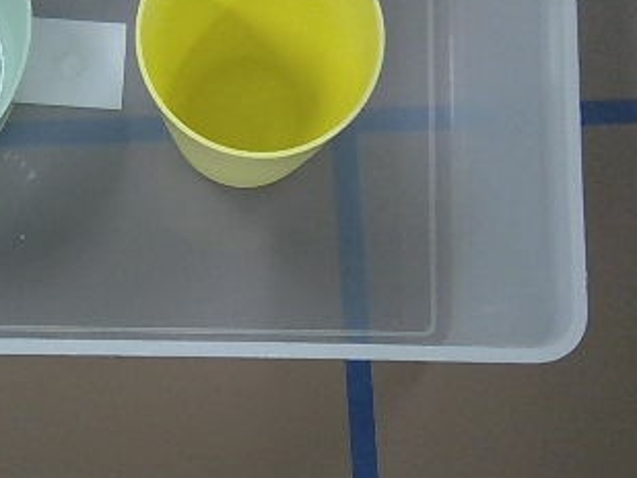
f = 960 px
Question: From where this photo was taken, how far away is the yellow cup @ (260, 44)?
Answer: 37.1cm

Question: Please tell me the depth of the frosted box @ (64, 343) as seen from the camera.
Answer: 26.0cm

Question: Is the gap between the camera and the point at (58, 196) smaller than 80cm?
Answer: Yes

Question: Less than 30cm between the lens and the point at (77, 54)?
Answer: No

Question: How far does the camera sit from the point at (163, 130)?
Answer: 37.8cm

Question: From where the camera sits, does the point at (11, 400) lie nearer than the point at (586, 40)?
Answer: Yes

Question: Could you tell me how far apart the yellow cup @ (260, 44) and the point at (58, 196) really are?
Answer: 9.6cm

Question: What distance separates the frosted box @ (64, 343) from the point at (586, 40)?
Answer: 25.4cm

